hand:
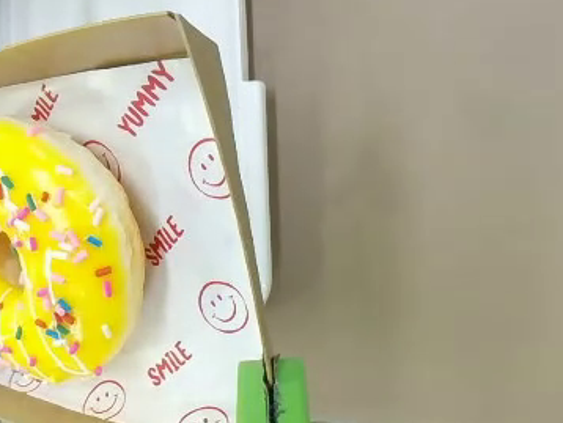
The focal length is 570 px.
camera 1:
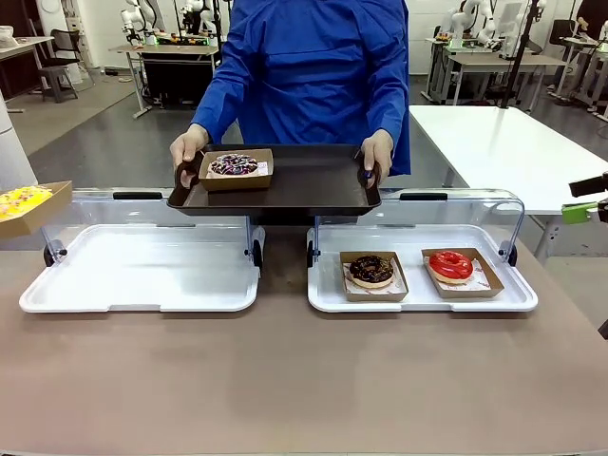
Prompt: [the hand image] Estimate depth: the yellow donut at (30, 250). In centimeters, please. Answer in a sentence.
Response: The depth of the yellow donut at (30, 250) is 15.4 cm.

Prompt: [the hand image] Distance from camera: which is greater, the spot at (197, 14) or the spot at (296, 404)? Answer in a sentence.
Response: Ranking the spot at (197, 14) and the spot at (296, 404) by depth, the farther comes out as the spot at (197, 14).

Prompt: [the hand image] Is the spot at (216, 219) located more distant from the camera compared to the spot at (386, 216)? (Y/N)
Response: N

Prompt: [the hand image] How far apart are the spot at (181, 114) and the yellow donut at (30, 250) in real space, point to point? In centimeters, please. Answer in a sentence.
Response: The straight-line distance between the spot at (181, 114) and the yellow donut at (30, 250) is 5.9 cm.

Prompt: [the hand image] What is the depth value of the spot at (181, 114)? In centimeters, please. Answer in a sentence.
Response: The depth of the spot at (181, 114) is 16.1 cm.

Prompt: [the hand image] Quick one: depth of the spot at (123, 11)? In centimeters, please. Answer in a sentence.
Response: The camera's distance to the spot at (123, 11) comes out to 42.8 cm.

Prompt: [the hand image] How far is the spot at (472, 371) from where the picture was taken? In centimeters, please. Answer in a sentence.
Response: Along the camera's viewing axis, the spot at (472, 371) is 39.0 cm out.

